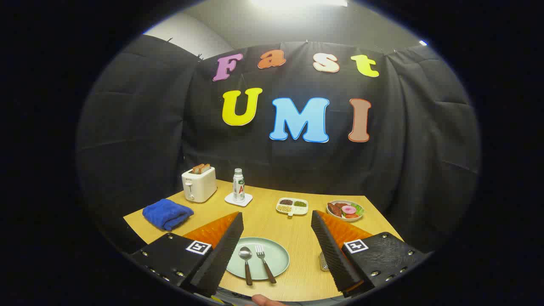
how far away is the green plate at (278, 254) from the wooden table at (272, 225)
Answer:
0.189 m
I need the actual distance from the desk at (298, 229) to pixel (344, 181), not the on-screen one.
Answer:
0.494 m
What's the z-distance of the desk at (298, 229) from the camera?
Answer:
0.497 m
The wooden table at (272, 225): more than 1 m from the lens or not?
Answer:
No
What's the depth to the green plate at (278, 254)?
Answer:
0.334 m
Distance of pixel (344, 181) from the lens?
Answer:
0.808 m
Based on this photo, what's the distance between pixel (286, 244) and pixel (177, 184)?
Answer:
1.276 m
